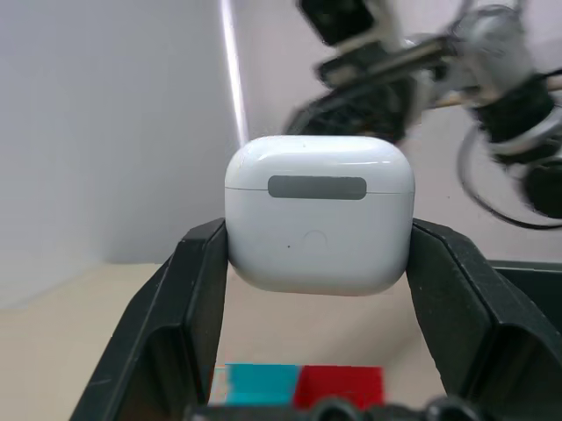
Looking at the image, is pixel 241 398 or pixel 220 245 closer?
pixel 220 245

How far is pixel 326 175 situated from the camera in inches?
3.45

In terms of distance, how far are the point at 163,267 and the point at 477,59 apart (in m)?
0.28

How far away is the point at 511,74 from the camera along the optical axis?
0.26 m

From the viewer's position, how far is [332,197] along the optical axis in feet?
0.29

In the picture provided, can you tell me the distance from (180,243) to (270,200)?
0.98 inches

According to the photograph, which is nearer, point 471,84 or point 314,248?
point 314,248

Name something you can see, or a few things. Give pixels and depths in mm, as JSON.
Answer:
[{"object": "white case", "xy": [320, 214], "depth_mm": 89}]

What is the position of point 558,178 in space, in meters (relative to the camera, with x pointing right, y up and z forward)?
(0.229, 0.028, 0.280)

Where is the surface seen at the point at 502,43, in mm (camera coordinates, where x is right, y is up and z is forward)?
(162, 124, 249)

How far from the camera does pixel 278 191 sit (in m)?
0.09

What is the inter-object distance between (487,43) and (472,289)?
25.8 cm

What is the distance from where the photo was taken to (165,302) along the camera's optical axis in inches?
2.50

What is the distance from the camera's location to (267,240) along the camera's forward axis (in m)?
0.09

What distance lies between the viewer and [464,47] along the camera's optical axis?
252 mm

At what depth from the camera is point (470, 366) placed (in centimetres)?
6.3

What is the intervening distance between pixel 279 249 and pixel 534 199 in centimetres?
30.9

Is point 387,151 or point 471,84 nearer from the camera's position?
point 387,151
